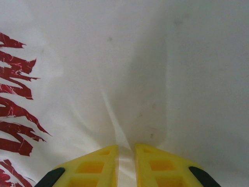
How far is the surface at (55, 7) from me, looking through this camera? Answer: 9.5 centimeters
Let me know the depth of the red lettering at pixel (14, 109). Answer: 12.5 centimeters
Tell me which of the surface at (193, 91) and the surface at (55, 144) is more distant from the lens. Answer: the surface at (55, 144)
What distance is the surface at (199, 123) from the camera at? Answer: 8.1 centimeters
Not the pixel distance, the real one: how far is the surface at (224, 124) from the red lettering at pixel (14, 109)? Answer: 15.1 centimeters
